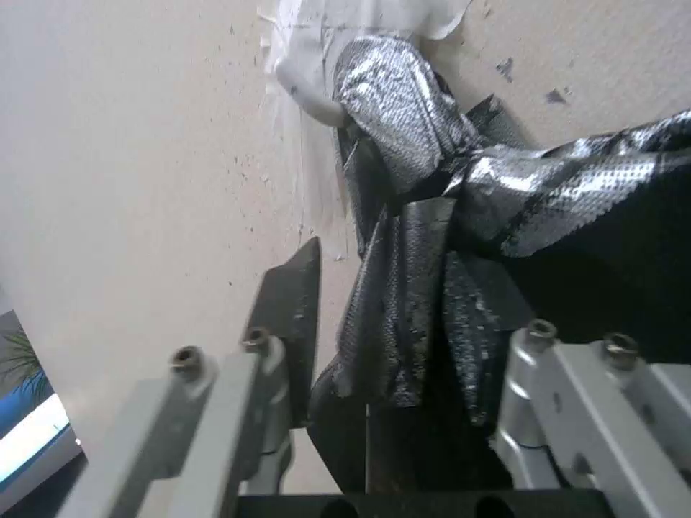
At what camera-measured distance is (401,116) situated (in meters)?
0.122

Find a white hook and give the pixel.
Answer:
(310, 94)

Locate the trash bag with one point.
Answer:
(410,122)

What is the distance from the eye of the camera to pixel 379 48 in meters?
0.130
